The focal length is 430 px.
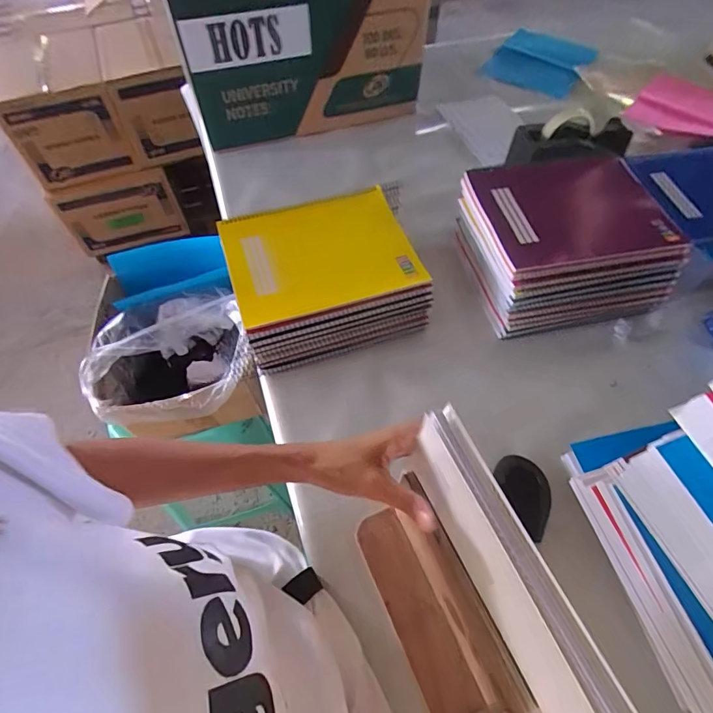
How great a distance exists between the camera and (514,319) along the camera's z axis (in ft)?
1.91

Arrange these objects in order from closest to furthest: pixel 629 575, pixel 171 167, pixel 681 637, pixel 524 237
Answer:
pixel 681 637
pixel 629 575
pixel 524 237
pixel 171 167

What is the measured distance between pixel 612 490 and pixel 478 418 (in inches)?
7.34

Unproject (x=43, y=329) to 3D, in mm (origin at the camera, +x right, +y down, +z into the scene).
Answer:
(-1104, -95, 1531)

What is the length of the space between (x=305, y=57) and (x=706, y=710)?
0.93 m

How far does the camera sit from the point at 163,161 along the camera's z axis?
135.6 cm

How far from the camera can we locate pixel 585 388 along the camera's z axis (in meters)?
0.57

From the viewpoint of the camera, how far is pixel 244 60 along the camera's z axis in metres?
0.67

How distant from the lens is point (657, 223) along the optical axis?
0.56 metres

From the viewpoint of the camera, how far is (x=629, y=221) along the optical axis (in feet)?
1.88

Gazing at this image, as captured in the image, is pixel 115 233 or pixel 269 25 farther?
pixel 115 233

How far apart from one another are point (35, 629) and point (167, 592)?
5.9cm

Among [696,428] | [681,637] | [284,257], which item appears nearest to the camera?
[696,428]

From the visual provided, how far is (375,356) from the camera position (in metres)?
0.61

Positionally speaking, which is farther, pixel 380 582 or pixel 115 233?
pixel 115 233

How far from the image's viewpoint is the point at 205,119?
0.88 m

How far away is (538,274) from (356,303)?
0.23m

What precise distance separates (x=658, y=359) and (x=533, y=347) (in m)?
0.16

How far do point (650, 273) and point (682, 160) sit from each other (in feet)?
0.99

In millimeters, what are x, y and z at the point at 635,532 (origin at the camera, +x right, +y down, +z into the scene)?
(253, 160, 395)

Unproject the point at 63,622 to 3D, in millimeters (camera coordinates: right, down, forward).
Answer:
(-119, 108, 176)

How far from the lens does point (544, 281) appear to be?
54.5 centimetres

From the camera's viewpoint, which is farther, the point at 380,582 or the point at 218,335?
the point at 218,335
